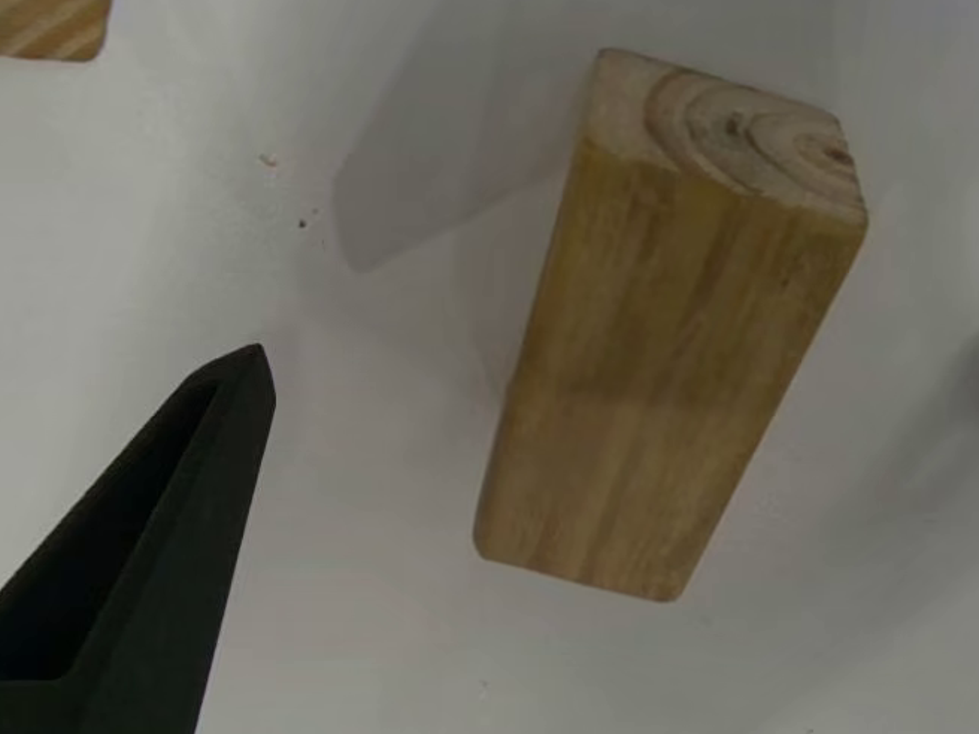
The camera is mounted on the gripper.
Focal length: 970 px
Could you tell me how long the pale arched block is in the real world?
Answer: It comes to about 0.065 metres.
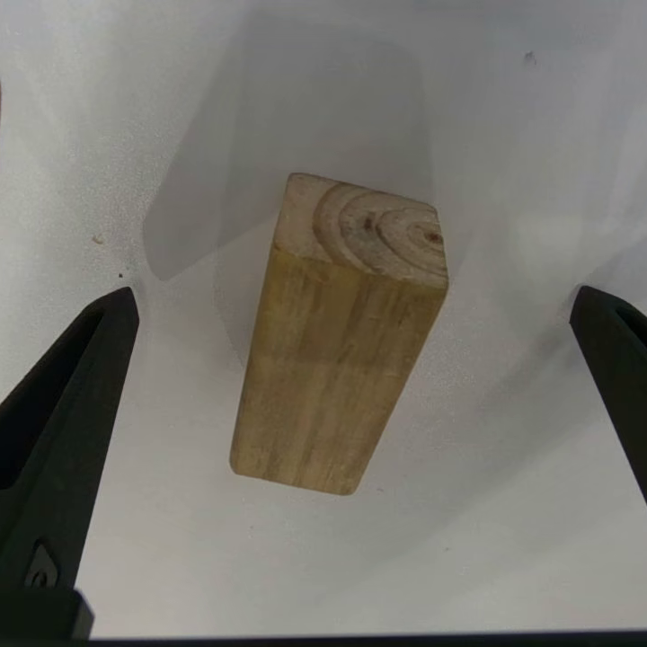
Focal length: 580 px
Could you tell me how long the arched block is in the real world?
Answer: It comes to about 0.065 metres.
